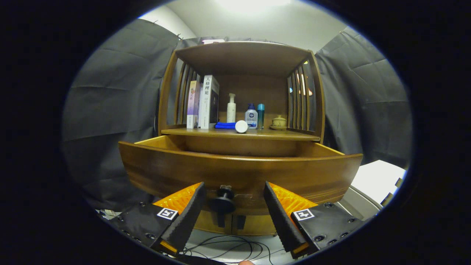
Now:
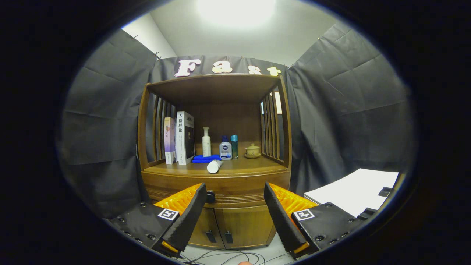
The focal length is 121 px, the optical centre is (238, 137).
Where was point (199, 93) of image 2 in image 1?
[227, 61]
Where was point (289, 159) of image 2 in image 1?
[322, 130]
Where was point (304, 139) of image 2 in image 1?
[328, 123]
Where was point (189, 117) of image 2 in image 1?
[215, 83]
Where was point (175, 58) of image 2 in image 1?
[198, 38]
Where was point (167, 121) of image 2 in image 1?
[193, 84]
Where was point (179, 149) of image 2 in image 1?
[203, 112]
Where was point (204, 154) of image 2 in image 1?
[228, 121]
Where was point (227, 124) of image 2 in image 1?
[253, 95]
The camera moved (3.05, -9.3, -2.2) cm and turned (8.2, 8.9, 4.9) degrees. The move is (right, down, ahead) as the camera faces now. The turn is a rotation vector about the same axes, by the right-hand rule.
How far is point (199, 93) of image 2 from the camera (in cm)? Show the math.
Match in image 1: (227, 61)
Lens distortion: too large to triangulate
Depth: about 52.5 cm
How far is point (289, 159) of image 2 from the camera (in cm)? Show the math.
Match in image 1: (322, 130)
Lens distortion: too large to triangulate
Depth: about 36.9 cm
